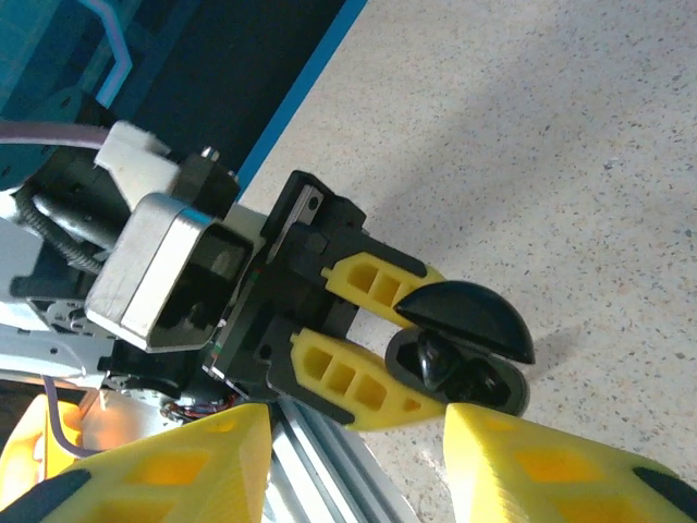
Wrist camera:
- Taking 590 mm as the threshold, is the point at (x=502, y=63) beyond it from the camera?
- nope
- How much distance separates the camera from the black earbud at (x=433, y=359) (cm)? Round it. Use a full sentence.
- The black earbud at (x=433, y=359) lies at roughly 14 cm from the camera.
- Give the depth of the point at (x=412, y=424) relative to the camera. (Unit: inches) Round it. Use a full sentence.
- The estimated depth of the point at (x=412, y=424) from the camera is 6 in.
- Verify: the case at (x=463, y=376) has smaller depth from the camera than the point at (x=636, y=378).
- yep
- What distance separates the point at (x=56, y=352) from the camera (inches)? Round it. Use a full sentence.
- Relative to the camera, the point at (x=56, y=352) sits at a depth of 14 in.
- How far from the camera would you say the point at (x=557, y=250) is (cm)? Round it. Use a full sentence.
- The point at (x=557, y=250) is at a depth of 30 cm.
